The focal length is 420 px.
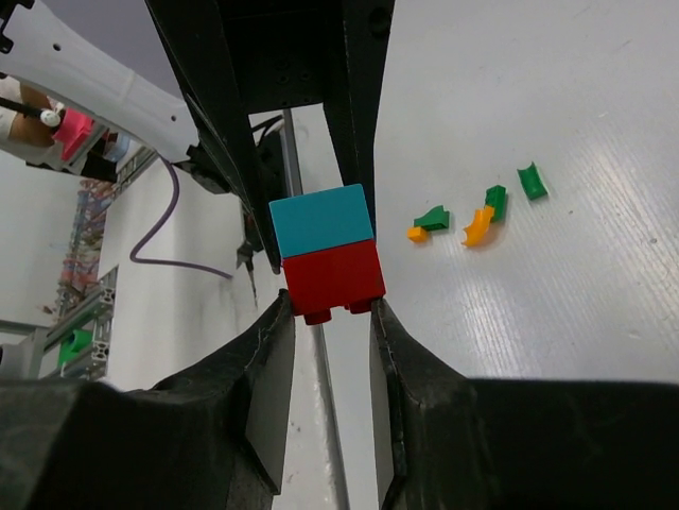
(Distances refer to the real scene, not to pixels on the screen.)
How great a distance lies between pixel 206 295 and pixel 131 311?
0.766 ft

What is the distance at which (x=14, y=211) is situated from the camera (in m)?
2.052

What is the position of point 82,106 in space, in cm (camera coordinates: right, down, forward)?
(-27.6, -15.1, 42.9)

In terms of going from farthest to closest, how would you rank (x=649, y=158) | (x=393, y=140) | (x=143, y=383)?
(x=143, y=383), (x=393, y=140), (x=649, y=158)

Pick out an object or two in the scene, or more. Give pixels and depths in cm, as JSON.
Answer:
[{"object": "teal-blue brick", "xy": [320, 220], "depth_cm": 13.7}, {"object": "red brick", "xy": [331, 278], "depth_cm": 13.6}]

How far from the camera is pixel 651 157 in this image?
1.068 feet

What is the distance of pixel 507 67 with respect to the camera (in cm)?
43.8

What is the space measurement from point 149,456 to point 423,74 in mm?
536

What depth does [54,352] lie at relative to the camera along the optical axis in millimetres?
937

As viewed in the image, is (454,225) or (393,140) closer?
(454,225)

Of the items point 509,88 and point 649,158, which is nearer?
point 649,158

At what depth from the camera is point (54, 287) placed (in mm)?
2036

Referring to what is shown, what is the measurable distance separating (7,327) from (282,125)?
5.726 ft

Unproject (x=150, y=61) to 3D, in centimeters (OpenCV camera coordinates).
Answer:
(-34.4, -33.2, 71.7)

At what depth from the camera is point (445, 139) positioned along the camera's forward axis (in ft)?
1.503

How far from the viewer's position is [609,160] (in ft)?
1.131

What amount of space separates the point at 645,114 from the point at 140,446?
0.420 m

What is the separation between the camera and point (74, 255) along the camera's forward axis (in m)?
2.137
